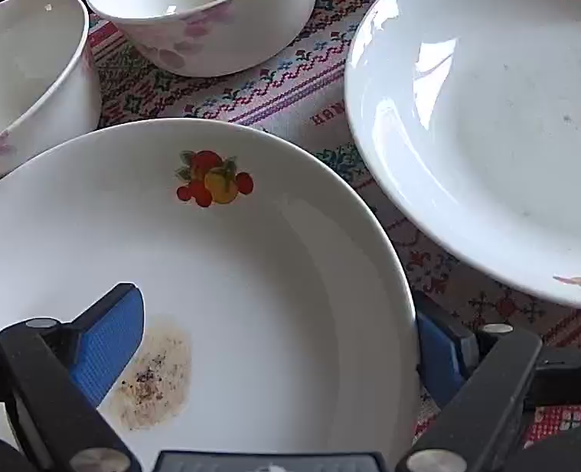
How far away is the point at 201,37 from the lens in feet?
0.702

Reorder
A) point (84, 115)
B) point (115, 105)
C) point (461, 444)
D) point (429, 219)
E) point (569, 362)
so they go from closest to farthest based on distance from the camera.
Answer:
point (461, 444) → point (569, 362) → point (429, 219) → point (84, 115) → point (115, 105)

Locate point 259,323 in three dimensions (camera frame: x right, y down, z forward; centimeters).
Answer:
(-0.9, 2.5, 16.3)

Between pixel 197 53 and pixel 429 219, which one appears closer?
pixel 429 219

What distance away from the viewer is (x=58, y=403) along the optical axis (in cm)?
7.0

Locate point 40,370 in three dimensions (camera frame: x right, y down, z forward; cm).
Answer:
(-3.7, 2.1, 7.8)

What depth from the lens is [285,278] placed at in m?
0.164

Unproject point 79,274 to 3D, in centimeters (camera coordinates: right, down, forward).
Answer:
(-7.1, 1.4, 18.3)

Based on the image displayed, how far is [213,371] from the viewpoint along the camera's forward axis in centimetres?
16.1

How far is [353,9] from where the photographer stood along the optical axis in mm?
264

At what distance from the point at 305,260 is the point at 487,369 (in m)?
0.083

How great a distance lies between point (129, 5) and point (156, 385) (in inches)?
7.19

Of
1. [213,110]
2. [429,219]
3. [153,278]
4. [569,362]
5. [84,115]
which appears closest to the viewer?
[569,362]

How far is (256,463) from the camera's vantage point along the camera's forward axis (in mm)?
59

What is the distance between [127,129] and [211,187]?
0.034 meters

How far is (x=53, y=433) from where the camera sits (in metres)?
0.063

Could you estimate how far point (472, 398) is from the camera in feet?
0.246

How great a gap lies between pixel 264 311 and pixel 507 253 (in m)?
0.077

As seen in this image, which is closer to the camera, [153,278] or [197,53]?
[153,278]

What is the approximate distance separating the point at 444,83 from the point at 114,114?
0.154 meters

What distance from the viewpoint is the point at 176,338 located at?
169 mm

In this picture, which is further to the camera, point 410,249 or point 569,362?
point 410,249

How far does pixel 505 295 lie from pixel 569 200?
4.4 cm
